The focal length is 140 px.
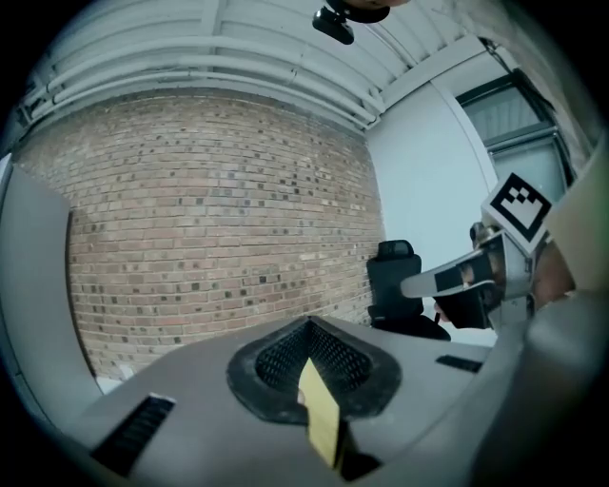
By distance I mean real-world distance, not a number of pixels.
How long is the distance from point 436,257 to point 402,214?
53.7cm

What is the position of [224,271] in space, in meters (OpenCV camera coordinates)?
(-0.454, 0.148, 0.723)

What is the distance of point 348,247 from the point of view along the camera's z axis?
117.9 cm

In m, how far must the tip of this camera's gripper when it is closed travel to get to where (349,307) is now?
1.18

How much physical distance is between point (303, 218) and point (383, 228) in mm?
980

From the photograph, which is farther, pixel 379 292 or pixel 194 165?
pixel 379 292

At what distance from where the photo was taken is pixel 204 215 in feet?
2.28

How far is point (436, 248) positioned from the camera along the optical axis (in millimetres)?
1024

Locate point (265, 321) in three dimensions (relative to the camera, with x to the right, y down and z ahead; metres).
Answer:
(-0.251, 0.471, 0.796)

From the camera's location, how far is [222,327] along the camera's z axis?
67.6 centimetres

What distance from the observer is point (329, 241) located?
3.567 feet

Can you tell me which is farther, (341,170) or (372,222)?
(372,222)

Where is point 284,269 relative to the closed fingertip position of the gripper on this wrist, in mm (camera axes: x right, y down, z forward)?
(-143, 104, 786)

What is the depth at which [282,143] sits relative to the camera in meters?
0.97

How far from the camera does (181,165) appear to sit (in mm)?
633

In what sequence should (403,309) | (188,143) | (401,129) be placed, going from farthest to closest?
(401,129) > (403,309) > (188,143)

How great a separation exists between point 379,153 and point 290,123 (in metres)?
1.10

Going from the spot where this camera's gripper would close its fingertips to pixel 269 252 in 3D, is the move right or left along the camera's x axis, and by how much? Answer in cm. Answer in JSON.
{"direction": "left", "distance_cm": 23.2}

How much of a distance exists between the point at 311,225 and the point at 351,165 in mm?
848

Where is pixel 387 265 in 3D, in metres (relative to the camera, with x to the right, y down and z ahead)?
(0.733, 0.190, 1.187)

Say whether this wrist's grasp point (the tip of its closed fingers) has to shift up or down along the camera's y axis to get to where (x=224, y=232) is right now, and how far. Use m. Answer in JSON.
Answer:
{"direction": "up", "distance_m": 0.123}

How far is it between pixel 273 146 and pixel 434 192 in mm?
1432

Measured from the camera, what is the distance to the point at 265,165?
89.7 centimetres

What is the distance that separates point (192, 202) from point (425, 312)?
1.97 meters

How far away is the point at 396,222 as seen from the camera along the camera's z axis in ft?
4.46

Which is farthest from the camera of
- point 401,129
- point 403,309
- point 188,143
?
point 401,129

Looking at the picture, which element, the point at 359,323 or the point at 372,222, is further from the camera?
the point at 372,222
